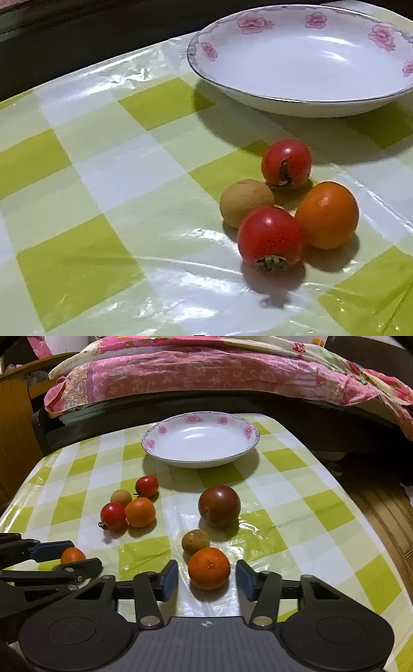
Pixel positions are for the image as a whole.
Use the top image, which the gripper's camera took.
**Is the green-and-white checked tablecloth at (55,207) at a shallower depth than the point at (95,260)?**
No

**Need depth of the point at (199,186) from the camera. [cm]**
Approximately 24.2 cm.

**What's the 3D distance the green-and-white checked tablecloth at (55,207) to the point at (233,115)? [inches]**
Best guess: 5.4 in.

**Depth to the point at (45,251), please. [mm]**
212 mm.

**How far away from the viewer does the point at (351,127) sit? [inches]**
Somewhere near 10.8 in.

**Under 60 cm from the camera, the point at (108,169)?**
Yes

